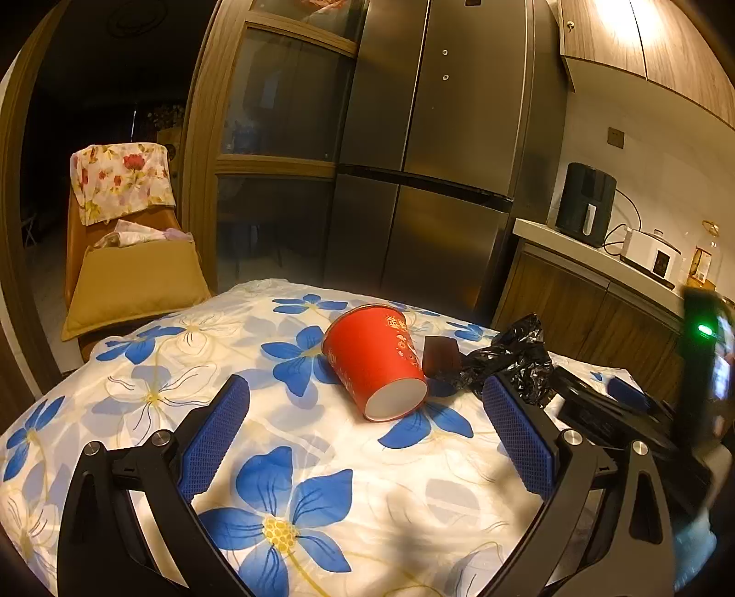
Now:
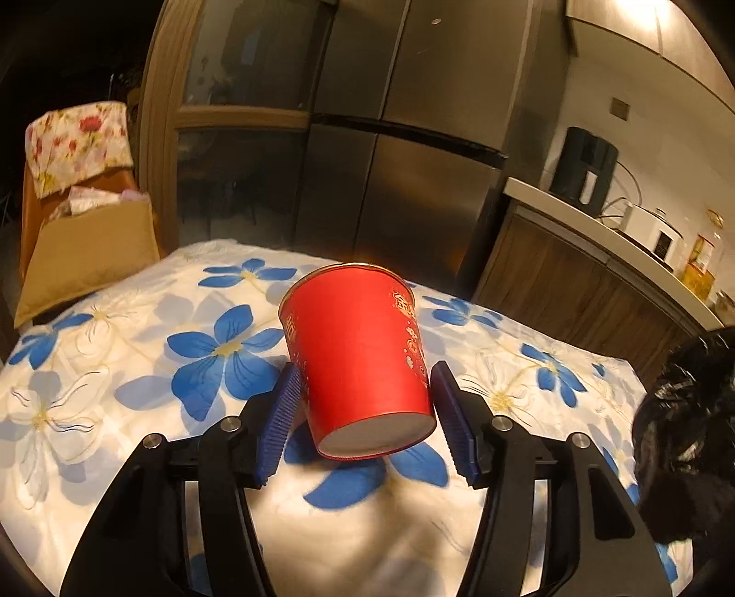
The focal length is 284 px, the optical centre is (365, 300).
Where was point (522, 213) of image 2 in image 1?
[529, 250]
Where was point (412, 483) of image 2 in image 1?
[448, 434]
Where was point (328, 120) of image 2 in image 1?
[353, 170]
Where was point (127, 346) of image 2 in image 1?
[228, 349]
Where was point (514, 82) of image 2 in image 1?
[515, 132]
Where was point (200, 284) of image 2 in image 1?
[274, 310]
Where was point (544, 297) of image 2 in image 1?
[552, 324]
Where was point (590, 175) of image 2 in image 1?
[591, 207]
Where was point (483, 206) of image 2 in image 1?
[494, 246]
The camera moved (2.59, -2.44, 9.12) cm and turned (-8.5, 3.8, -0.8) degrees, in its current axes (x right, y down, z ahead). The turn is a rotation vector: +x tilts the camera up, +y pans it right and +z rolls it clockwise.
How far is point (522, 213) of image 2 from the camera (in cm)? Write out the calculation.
In image 1: (529, 250)
Lens distortion: too large to triangulate
Estimated depth ≈ 65.3 cm
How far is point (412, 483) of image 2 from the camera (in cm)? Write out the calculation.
In image 1: (448, 434)
Lens distortion: too large to triangulate
Estimated depth ≈ 13.3 cm
